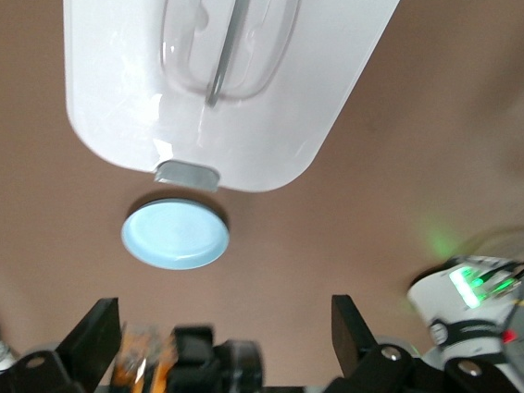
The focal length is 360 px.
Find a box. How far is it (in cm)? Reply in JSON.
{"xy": [138, 88], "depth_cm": 30.6}
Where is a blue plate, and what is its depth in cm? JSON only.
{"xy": [175, 235], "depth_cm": 66.2}
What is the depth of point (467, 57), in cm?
46.9
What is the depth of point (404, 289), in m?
0.85
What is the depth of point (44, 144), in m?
0.52
